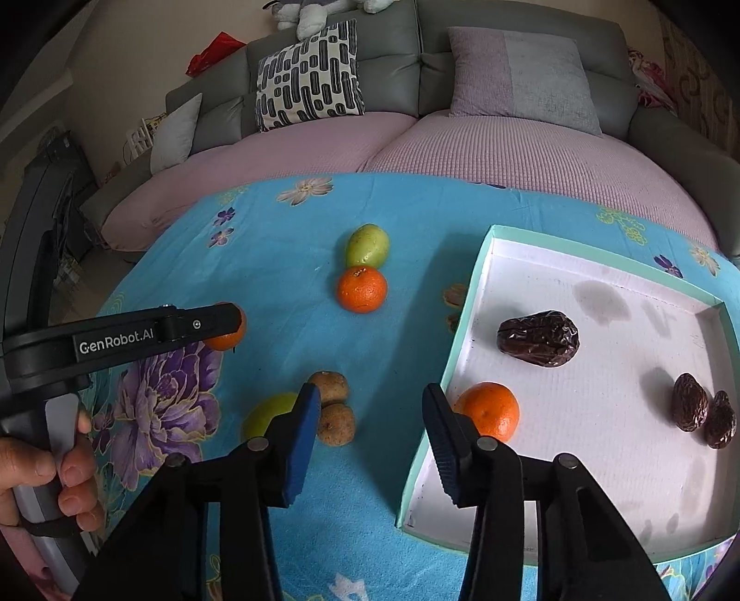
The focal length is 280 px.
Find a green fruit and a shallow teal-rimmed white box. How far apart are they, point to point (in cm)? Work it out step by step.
Green fruit: at (368, 245), depth ≈ 23.2 cm
Shallow teal-rimmed white box: at (499, 232), depth ≈ 21.2 cm
Difference in the image plane ≈ 11.0 cm
Depth difference = 23.2 - 21.2 = 2.0 cm
Total distance = sqrt(difference in the image plane^2 + depth difference^2) = sqrt(11.0^2 + 2.0^2) = 11.2 cm
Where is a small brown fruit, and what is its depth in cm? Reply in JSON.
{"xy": [337, 418], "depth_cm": 15.2}
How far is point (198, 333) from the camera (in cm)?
13.3
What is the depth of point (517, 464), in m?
0.064
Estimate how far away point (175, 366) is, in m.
0.216
